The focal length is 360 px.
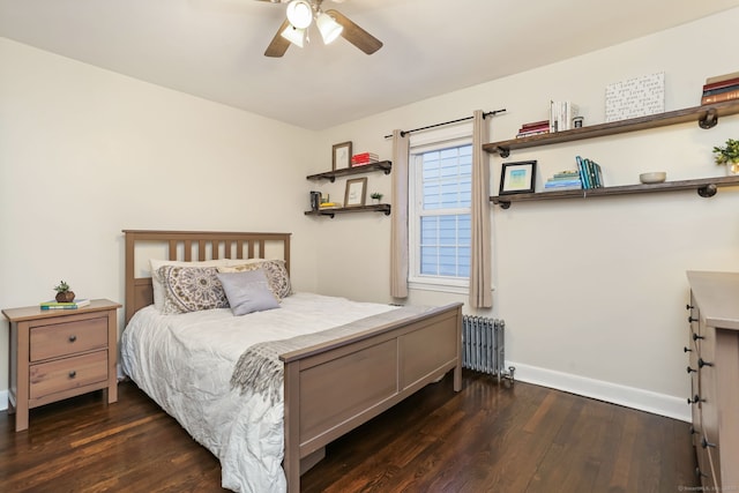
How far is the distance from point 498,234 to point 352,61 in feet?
6.02

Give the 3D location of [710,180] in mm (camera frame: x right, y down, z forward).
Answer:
(2000, -386, 2111)

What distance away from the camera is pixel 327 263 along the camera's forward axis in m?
4.43

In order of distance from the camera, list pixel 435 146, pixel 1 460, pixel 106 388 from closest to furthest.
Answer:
pixel 1 460 < pixel 106 388 < pixel 435 146

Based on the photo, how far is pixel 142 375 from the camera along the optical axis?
259 centimetres

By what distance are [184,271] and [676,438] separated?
342cm

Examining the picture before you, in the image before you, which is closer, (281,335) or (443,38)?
(281,335)

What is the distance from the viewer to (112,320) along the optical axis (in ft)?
8.30

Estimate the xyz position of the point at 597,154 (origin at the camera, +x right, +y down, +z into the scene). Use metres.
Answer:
(1.65, -0.67, 2.61)

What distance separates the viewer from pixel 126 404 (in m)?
2.53

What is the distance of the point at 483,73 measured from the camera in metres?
2.96

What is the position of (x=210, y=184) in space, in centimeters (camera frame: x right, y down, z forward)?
(-156, -61, 354)

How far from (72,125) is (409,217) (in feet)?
9.52

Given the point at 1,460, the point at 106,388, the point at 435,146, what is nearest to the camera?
the point at 1,460

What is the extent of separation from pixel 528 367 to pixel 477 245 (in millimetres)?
1072

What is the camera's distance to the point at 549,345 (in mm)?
2834

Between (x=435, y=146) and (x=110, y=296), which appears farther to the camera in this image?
(x=435, y=146)

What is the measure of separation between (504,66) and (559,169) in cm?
92

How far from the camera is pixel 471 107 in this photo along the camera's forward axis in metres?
3.23

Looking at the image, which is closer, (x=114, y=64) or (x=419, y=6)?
(x=419, y=6)

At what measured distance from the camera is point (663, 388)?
2.38m

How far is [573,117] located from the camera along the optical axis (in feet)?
8.64

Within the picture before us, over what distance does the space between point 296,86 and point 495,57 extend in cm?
167
